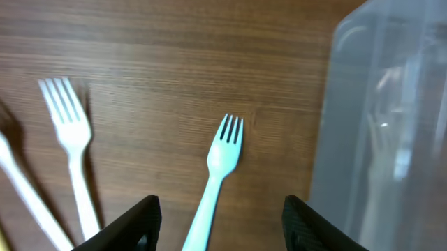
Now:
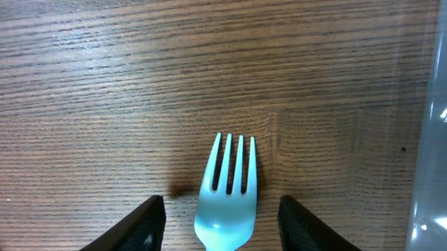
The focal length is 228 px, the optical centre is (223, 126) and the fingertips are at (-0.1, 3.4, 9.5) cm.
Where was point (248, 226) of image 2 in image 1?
[233, 161]
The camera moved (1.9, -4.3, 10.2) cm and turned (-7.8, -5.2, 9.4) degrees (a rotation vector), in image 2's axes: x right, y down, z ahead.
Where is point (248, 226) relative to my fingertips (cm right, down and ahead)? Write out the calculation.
Same point in image 1: (233, 161)
Lens distortion: small
Without the rotation = (233, 161) rotated by (7.8, 5.2, -9.4) degrees = (257, 126)
Disparity in y = 126 - 226 = -100 px
Pixels from centre = 126 - 126 = 0 px
Depth = (focal length * move down - pixels from centre * move ahead) / disparity = (228 * (-4.3) - 0 * 10.2) / (-100) = (-980.4 - 0) / (-100) = -980.4 / (-100) = 9.8 cm
Right of the camera = (x - centre x) * depth / focal length = (248 - 223) * 9.8 / 228 = 1.1 cm
Down from the camera = (y - centre y) * depth / focal length = (226 - 126) * 9.8 / 228 = 4.3 cm
From the fingertips = (right, down, depth) - fingertips = (1.1, 4.3, 9.8) - (-0.1, 3.4, 9.5) = (1.2, 0.9, 0.3) cm
Between the fingers? yes
